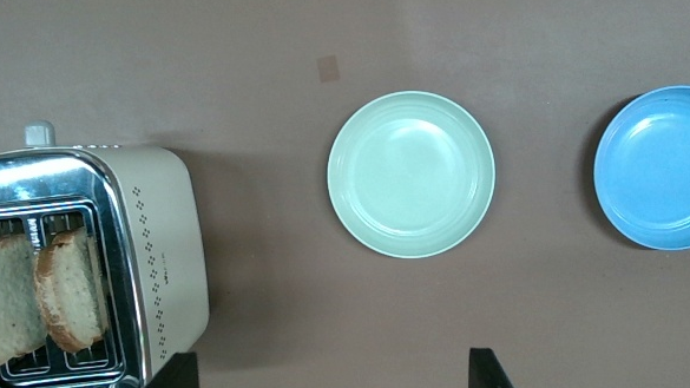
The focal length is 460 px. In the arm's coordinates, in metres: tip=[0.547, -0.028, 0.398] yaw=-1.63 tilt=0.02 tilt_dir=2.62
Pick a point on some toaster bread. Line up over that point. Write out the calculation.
Toaster bread: pixel (14, 329)
Where the gripper would land: (361, 203)
Gap right in the picture ≈ -0.295 m
Gap up in the picture ≈ -0.078 m
Picture right, in the arm's axes = (cos(yaw), sin(yaw)) = (cos(-1.63), sin(-1.63)) = (-0.059, -0.998)
Picture up, in the arm's axes = (-sin(yaw), cos(yaw)) = (0.998, -0.059)
Move = gap right * picture right + gap up * picture up = -0.295 * (-0.059, -0.998) + (-0.078) * (0.998, -0.059) = (-0.060, 0.299) m
New position = tip + move = (0.547, -0.028) + (-0.060, 0.299) = (0.487, 0.271) m
Length of the move = sqrt((-0.060)^2 + 0.299^2) = 0.305 m
Lined up before moving (within 0.02 m)? 0.305 >= 0.02, so no
